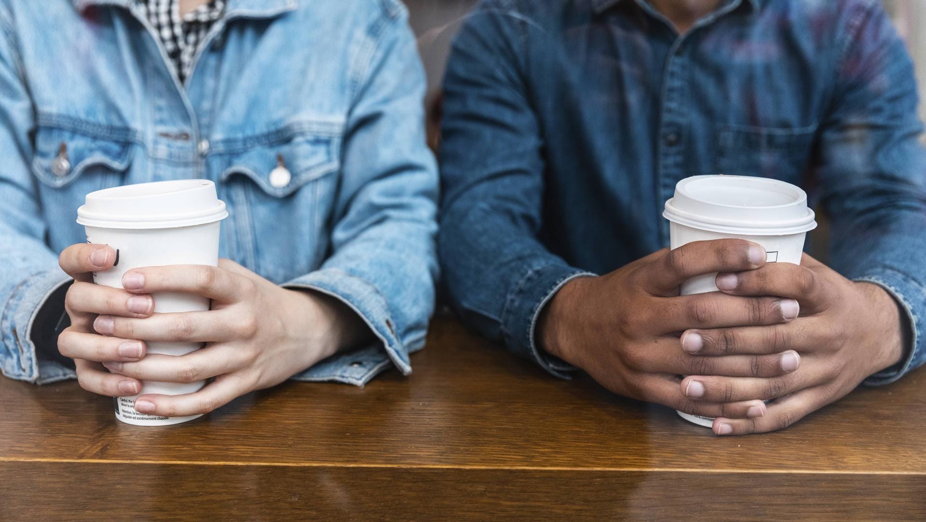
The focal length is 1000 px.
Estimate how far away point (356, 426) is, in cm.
63.1
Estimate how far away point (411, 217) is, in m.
0.800
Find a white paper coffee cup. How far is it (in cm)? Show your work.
Pixel: (740, 220)
Endpoints: (679, 414), (777, 180)
Size in pixels = √((777 - 679)² + (414 - 180)²) = 254 px
True size ≈ 14.6 cm
Distance from the camera = focal length · true size / size in pixels = 1000 · 14.6 / 254 = 57.5 cm
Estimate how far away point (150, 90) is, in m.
0.769
